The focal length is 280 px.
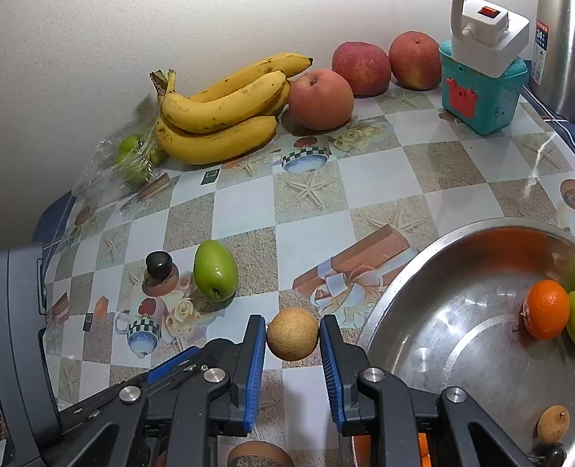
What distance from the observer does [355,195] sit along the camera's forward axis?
23.8cm

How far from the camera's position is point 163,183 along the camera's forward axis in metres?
0.351

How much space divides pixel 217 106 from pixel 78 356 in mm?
353

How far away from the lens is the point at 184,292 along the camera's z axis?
247 millimetres

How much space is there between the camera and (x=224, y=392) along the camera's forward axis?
0.072 metres

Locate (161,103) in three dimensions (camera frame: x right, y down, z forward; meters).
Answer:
(-0.169, -0.179, 0.317)

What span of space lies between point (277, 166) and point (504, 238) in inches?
8.80

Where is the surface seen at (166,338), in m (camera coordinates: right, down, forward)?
(-0.113, 0.096, 0.226)

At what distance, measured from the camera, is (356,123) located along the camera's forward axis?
0.289 meters

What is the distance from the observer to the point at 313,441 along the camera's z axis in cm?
14.8

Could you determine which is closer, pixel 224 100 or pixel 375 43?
pixel 224 100

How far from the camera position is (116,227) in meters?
0.336

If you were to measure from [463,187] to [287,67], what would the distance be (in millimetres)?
237

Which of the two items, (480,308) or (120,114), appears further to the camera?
(120,114)

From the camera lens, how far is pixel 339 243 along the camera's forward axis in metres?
0.220

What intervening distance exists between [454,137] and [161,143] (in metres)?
0.354

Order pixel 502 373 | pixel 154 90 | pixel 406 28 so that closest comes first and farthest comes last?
pixel 502 373, pixel 406 28, pixel 154 90

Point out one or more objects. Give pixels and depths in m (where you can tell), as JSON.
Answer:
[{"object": "steel bowl", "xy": [408, 276], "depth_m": 0.156}, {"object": "dark plum", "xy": [552, 454]}, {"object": "small tan fruit", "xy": [553, 423]}, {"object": "white plug", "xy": [493, 46]}, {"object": "round tan fruit", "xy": [293, 333], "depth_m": 0.119}]
